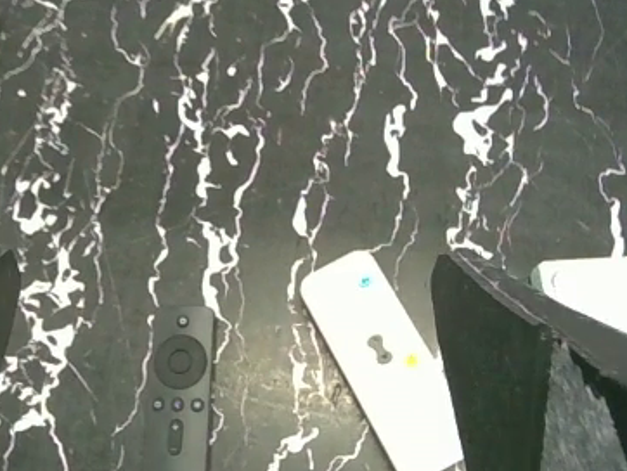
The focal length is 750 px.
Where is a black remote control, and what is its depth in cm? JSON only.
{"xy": [179, 387], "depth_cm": 44.8}
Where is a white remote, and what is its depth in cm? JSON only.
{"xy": [368, 329], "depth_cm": 44.1}
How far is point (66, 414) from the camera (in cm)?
46.1
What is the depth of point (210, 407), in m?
0.45
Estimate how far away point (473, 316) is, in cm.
12.2
